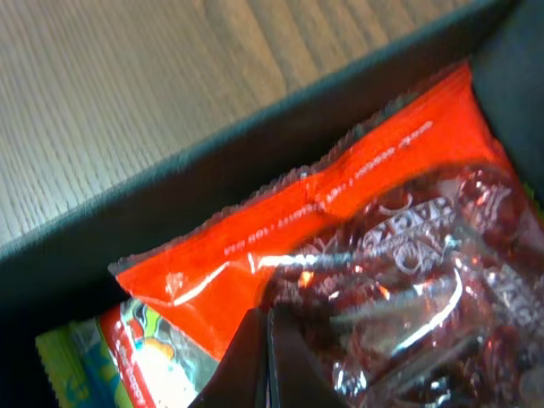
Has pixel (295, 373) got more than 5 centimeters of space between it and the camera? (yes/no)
yes
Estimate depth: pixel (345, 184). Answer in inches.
4.4 inches
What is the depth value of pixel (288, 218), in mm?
110 millimeters
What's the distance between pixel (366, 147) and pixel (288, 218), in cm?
3.2 centimeters
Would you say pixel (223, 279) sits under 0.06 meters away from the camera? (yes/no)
no
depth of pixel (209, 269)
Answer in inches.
4.3 inches
